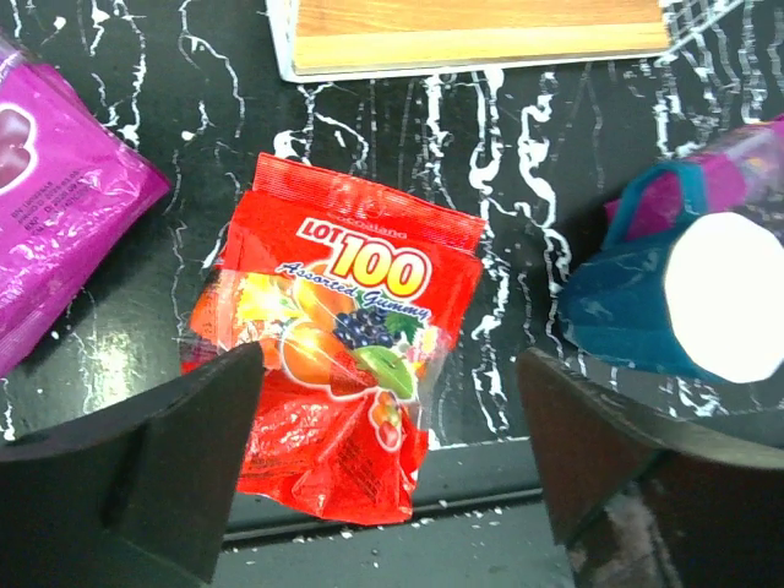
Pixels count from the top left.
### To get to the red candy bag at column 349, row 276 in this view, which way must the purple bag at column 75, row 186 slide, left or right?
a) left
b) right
b

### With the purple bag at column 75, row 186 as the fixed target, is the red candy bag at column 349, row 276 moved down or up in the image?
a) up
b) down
a

